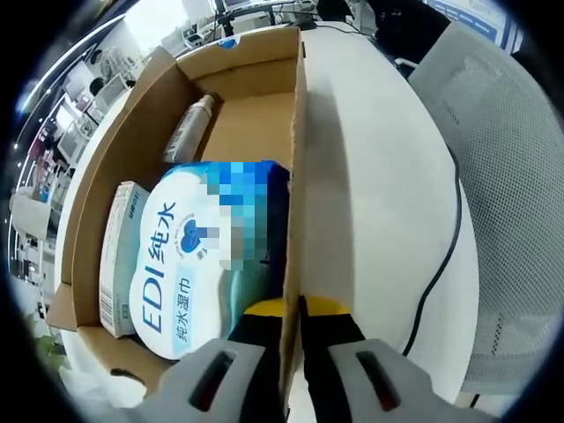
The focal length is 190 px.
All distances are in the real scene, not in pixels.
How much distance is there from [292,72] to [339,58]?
0.145m

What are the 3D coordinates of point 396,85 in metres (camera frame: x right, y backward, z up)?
(0.151, -0.192, 0.188)

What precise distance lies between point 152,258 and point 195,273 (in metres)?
0.032

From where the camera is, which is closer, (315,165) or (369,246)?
(369,246)

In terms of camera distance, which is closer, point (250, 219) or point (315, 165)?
point (250, 219)

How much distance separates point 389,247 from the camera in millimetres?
126

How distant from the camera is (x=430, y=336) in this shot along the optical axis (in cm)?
9.4

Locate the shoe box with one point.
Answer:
(295, 159)

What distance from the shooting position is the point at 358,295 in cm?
11.7

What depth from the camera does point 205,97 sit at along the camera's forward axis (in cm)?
18.6

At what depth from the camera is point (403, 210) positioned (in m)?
0.134

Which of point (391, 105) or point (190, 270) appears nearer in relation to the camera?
point (190, 270)

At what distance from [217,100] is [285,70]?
0.336 ft

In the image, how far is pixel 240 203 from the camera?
92mm

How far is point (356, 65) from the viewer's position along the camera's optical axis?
0.706 feet

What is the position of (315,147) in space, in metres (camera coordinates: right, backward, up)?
(0.021, -0.163, 0.061)

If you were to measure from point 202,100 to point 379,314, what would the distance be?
288mm

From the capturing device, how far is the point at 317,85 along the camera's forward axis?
199mm
